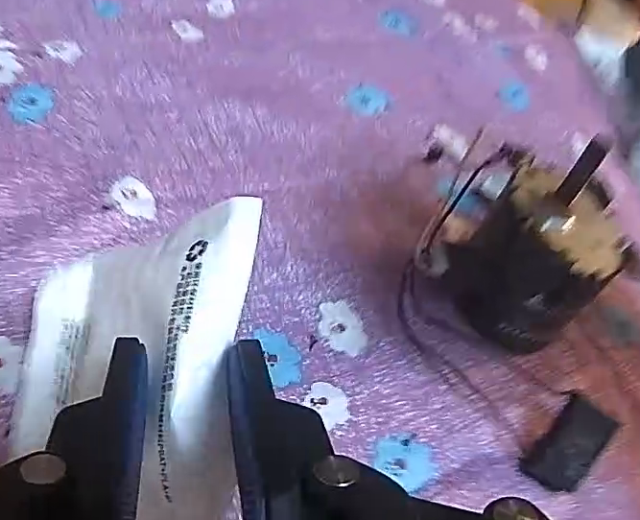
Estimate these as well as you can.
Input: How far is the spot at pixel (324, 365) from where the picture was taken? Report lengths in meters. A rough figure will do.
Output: I'd say 0.20 m.
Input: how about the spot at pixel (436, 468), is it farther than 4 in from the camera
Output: yes
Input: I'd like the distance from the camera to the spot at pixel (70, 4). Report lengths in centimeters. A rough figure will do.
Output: Maybe 29 cm.
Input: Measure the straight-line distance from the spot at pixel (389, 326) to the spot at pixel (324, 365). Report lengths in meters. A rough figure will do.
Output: The distance is about 0.03 m.
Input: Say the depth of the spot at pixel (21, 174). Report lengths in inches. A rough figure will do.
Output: Roughly 8 in from the viewpoint.
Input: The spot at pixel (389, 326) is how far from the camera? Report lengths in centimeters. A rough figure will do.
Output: 22 cm, roughly.
